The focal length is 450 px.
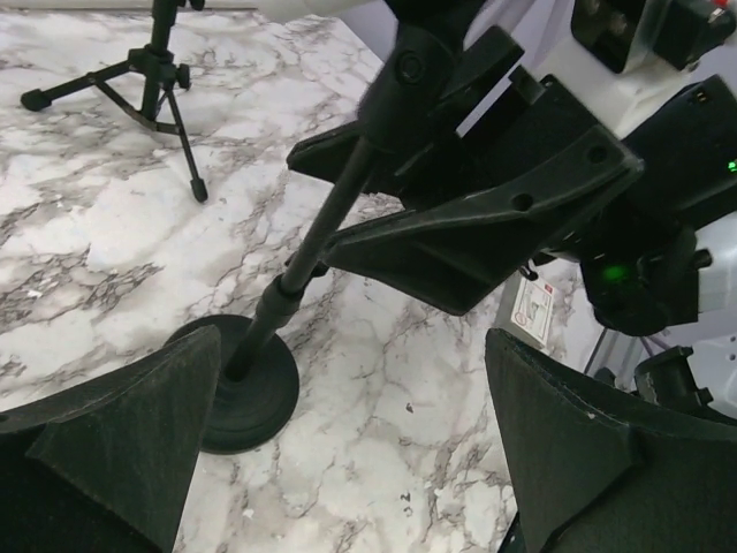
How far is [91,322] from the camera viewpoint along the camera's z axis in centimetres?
33.4

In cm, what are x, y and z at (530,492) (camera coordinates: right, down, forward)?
(3.8, 5.1, 10.8)

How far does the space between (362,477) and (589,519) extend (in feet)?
1.04

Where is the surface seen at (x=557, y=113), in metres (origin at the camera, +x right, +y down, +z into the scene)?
(0.079, -0.072, 0.191)

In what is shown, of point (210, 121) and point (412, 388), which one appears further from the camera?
point (210, 121)

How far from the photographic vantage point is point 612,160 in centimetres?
16.1

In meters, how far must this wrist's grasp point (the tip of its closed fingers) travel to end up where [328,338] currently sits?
0.28

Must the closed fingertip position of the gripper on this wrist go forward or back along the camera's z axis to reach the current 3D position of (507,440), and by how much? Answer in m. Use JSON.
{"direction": "back", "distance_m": 0.023}

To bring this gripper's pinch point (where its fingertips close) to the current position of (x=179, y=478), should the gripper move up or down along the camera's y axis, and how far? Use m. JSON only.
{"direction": "down", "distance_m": 0.032}

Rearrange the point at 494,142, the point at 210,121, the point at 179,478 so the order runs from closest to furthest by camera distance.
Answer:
1. the point at 179,478
2. the point at 494,142
3. the point at 210,121

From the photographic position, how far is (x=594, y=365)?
0.60 metres

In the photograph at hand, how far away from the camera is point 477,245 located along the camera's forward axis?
0.19m

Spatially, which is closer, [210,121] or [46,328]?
[46,328]

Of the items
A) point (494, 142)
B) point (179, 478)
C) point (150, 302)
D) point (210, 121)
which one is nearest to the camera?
point (179, 478)

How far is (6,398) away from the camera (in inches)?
11.23

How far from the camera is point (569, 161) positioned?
0.559 ft

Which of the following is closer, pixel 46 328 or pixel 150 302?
pixel 46 328

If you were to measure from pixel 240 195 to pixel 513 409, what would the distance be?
41.0 cm

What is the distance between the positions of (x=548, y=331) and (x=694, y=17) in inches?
16.63

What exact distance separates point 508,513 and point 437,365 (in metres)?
0.15

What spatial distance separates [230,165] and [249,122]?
0.08 metres

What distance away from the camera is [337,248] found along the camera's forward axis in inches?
6.91

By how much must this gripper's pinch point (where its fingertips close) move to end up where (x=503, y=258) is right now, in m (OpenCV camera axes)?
(0.063, -0.029, 0.045)

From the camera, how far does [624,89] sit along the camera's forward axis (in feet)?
0.59

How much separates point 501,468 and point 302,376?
0.22 meters

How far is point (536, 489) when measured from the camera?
10.4cm

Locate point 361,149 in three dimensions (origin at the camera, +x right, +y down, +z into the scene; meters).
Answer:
(-0.004, -0.050, 0.171)
